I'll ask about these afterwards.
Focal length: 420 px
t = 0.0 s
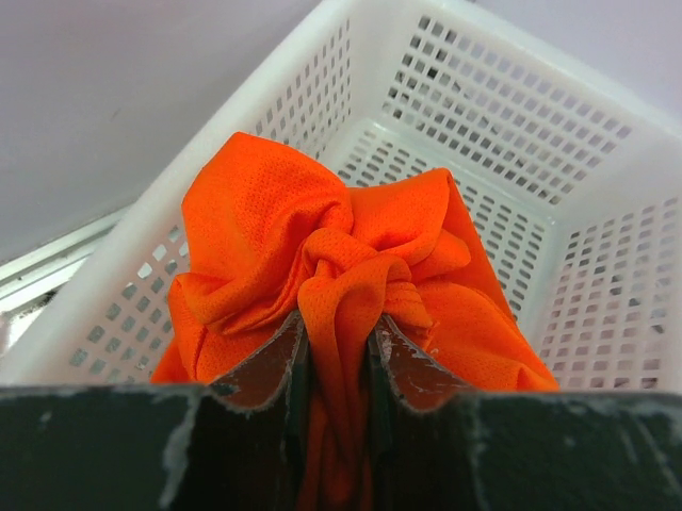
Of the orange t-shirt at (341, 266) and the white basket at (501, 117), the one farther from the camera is the white basket.
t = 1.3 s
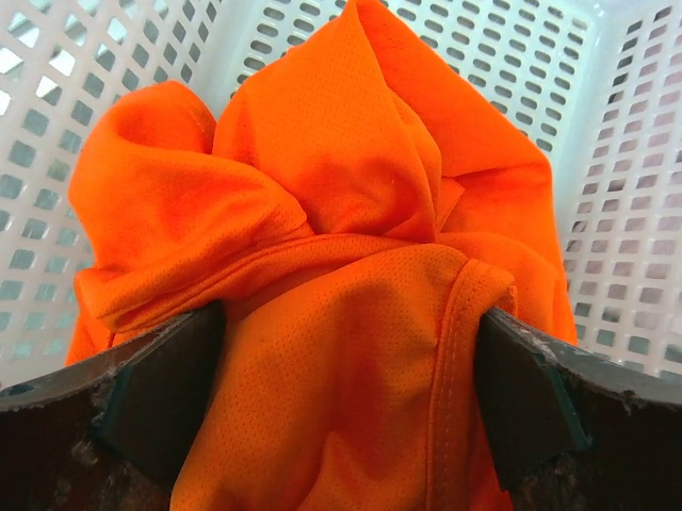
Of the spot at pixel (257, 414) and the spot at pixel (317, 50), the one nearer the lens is the spot at pixel (257, 414).
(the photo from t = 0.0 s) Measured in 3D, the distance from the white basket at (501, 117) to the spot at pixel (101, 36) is 10.1 inches.
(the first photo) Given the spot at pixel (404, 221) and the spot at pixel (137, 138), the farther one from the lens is the spot at pixel (137, 138).
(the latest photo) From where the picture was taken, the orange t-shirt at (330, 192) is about 4.7 inches away.
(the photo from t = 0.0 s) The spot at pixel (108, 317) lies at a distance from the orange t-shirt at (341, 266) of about 4.4 inches.
